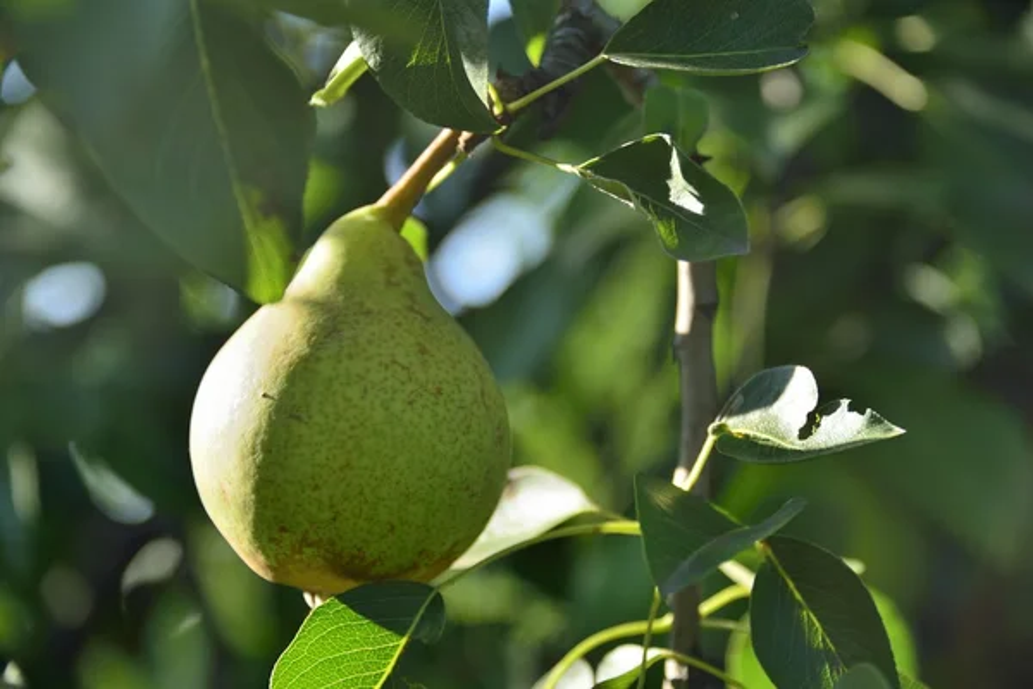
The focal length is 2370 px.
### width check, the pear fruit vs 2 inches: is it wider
yes

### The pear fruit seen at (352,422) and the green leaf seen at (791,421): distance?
3.8 inches

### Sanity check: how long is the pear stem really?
1.1 inches

